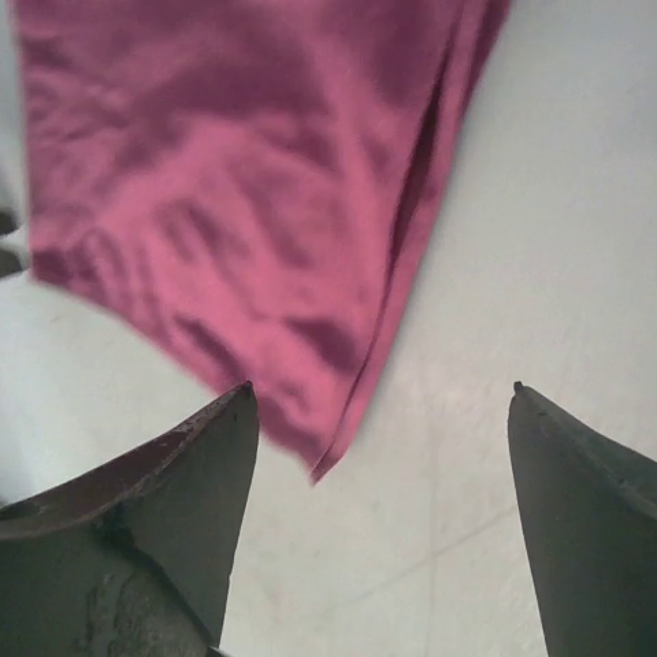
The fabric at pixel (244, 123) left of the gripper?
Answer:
yes
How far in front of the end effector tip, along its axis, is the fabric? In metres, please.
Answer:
I'd say 0.144 m.
